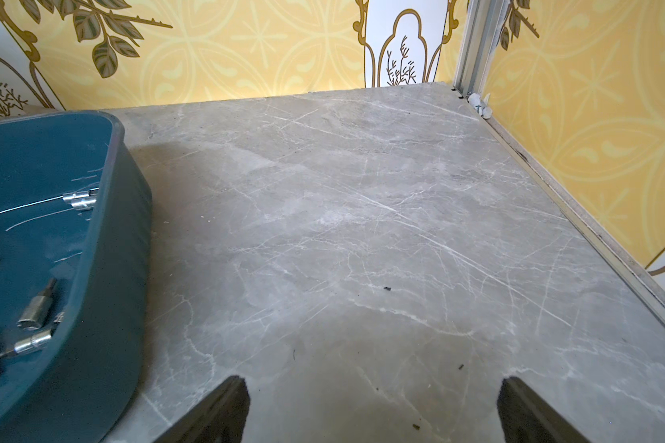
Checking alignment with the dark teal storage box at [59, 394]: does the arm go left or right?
left

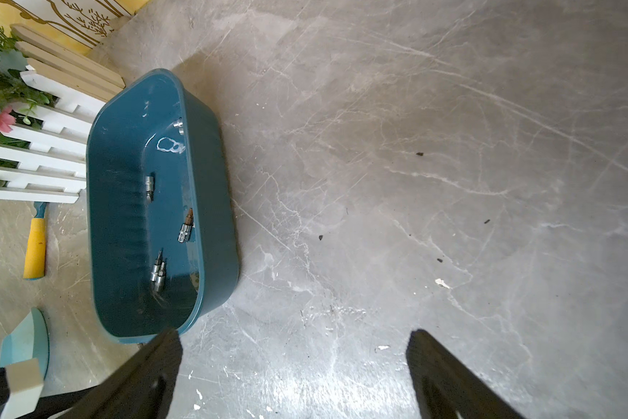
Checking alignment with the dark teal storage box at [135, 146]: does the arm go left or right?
left

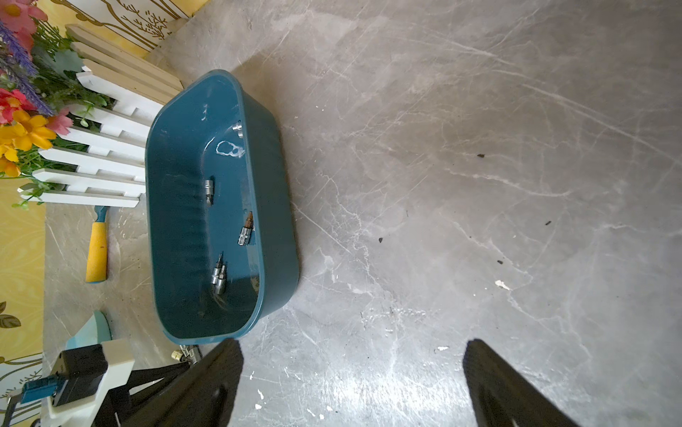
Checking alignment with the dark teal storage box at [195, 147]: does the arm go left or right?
left

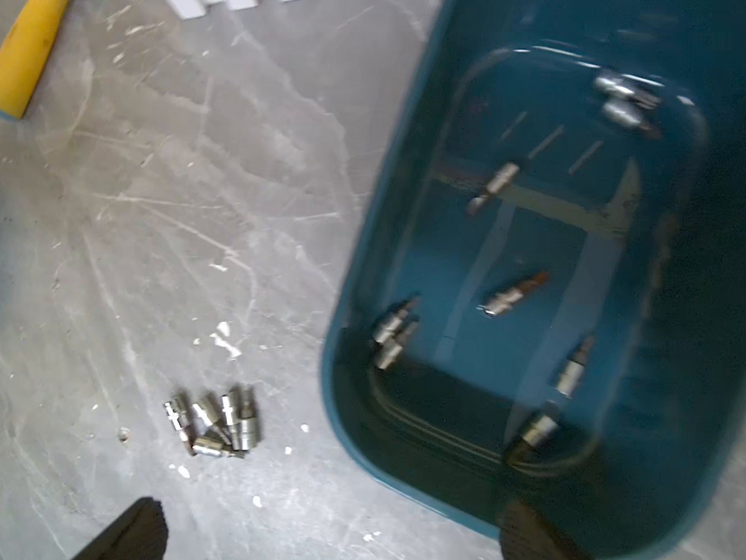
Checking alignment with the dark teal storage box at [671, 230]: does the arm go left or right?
right

